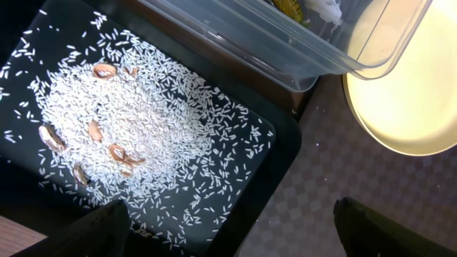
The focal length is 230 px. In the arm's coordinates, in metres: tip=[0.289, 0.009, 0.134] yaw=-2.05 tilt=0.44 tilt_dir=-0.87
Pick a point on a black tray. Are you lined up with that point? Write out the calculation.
Black tray: at (267, 177)
Where the gripper would land: (204, 154)
Offset right in the image ~ 0.063 m
Offset up in the image ~ -0.022 m
Image right, in the arm's axes = (cos(yaw), sin(yaw)) = (cos(-2.05), sin(-2.05)) = (-0.461, -0.887)
Image up, in the arm's axes = (-sin(yaw), cos(yaw)) = (0.887, -0.461)
Move = offset right * image right + offset up * image up = 0.063 * (-0.461, -0.887) + (-0.022) * (0.887, -0.461) = (-0.049, -0.046) m
Target = tip + move = (0.289, 0.009) + (-0.049, -0.046) = (0.240, -0.037) m
Length of the move = sqrt((-0.049)**2 + (-0.046)**2) = 0.067 m
Lined up (within 0.02 m)? 0.067 >= 0.02, so no
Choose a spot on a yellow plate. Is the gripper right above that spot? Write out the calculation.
Yellow plate: at (403, 103)
Where the gripper would land: (204, 154)
Offset right in the image ~ 0.226 m
Offset up in the image ~ 0.057 m
Image right, in the arm's axes = (cos(yaw), sin(yaw)) = (cos(-2.05), sin(-2.05)) = (-0.461, -0.887)
Image up, in the arm's axes = (-sin(yaw), cos(yaw)) = (0.887, -0.461)
Move = offset right * image right + offset up * image up = 0.226 * (-0.461, -0.887) + 0.057 * (0.887, -0.461) = (-0.054, -0.227) m
Target = tip + move = (0.289, 0.009) + (-0.054, -0.227) = (0.235, -0.218) m
Length of the move = sqrt((-0.054)**2 + (-0.227)**2) = 0.233 m
Lined up (within 0.02 m)? 0.233 >= 0.02, so no
